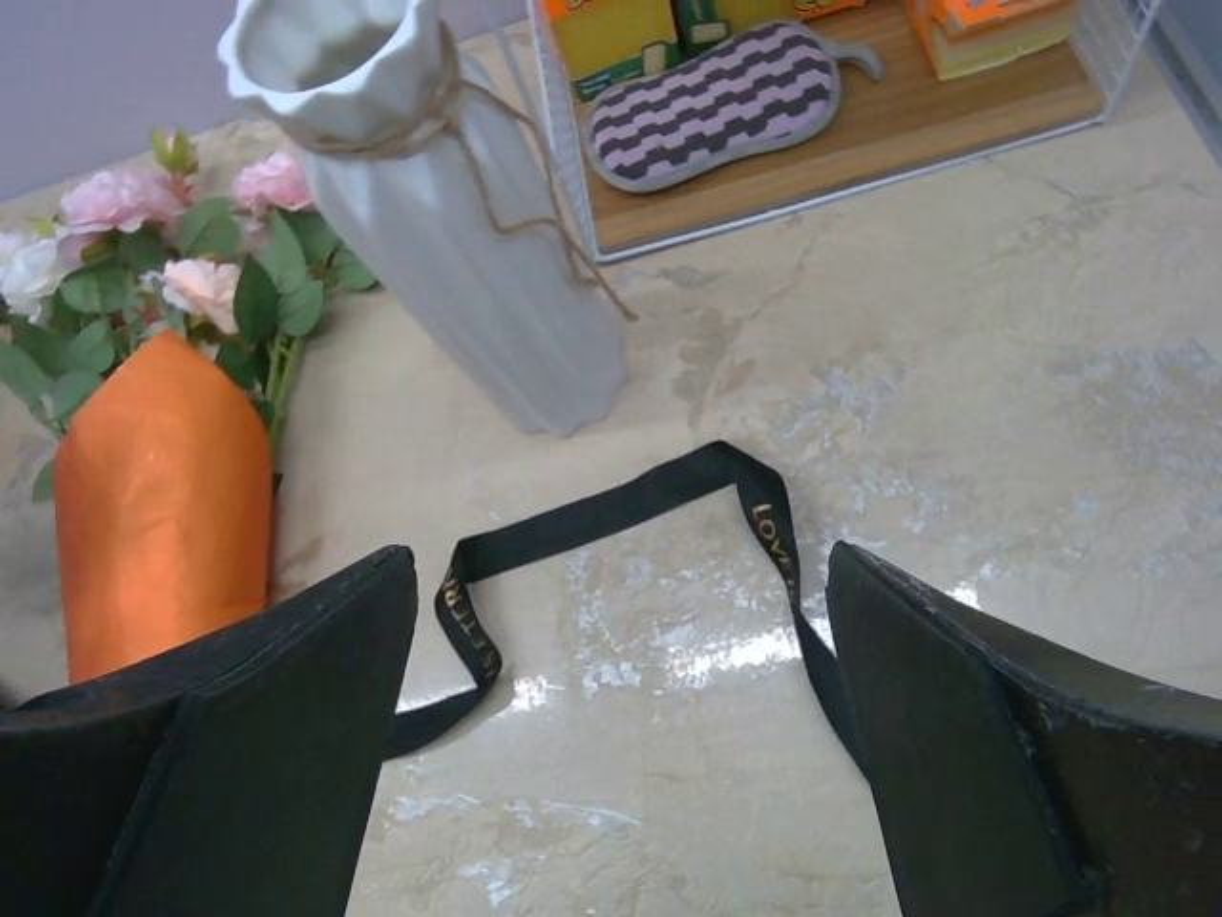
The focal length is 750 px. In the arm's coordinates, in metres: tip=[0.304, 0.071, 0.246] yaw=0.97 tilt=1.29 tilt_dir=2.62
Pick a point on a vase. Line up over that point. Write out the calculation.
Vase: pixel (291, 42)
Going straight down, the gripper lands at: (743, 693)
Offset right in the picture ≈ -0.111 m
Offset up in the picture ≈ 0.180 m
Picture right, in the arm's axes = (cos(yaw), sin(yaw)) = (cos(0.97), sin(0.97)) = (0.565, 0.825)
Picture up, in the arm's axes = (-sin(yaw), cos(yaw)) = (-0.825, 0.565)
Move = offset right · picture right + offset up · picture up = -0.111 · (0.565, 0.825) + 0.180 · (-0.825, 0.565) = (-0.211, 0.010) m
Goal = tip + move = (0.304, 0.071) + (-0.211, 0.010) = (0.093, 0.081) m
Distance to move = √((-0.211)² + 0.010²) = 0.211 m
Lined up already (within 0.02 m)? 0.211 ≥ 0.02, so no
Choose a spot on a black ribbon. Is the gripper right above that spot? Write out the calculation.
Black ribbon: pixel (485, 554)
Going straight down, the gripper lands at: (743, 693)
Offset right in the picture ≈ -0.134 m
Offset up in the picture ≈ 0.075 m
Picture right, in the arm's axes = (cos(yaw), sin(yaw)) = (cos(0.97), sin(0.97)) = (0.565, 0.825)
Picture up, in the arm's axes = (-sin(yaw), cos(yaw)) = (-0.825, 0.565)
Move = offset right · picture right + offset up · picture up = -0.134 · (0.565, 0.825) + 0.075 · (-0.825, 0.565) = (-0.138, -0.068) m
Goal = tip + move = (0.304, 0.071) + (-0.138, -0.068) = (0.166, 0.003) m
Distance to move = √((-0.138)² + (-0.068)²) = 0.154 m
Lined up (within 0.02 m)? 0.154 ≥ 0.02, so no
